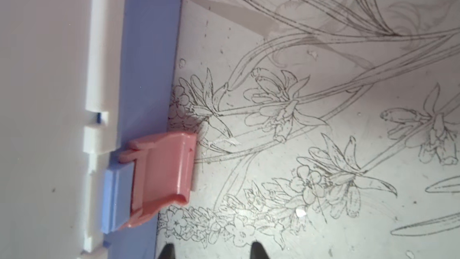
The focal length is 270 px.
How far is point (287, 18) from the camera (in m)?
0.165
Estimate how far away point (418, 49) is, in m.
0.143
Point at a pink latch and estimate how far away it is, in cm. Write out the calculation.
Pixel: (159, 153)
Endpoints: (155, 134), (163, 207)
Size in pixels = √((163 − 155)² + (207 − 134)²) = 73 px
Physical size ≈ 4.4 cm
Depth = focal length × physical size / size in pixels = 270 × 4.4 / 73 = 16.3 cm
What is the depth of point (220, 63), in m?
0.183
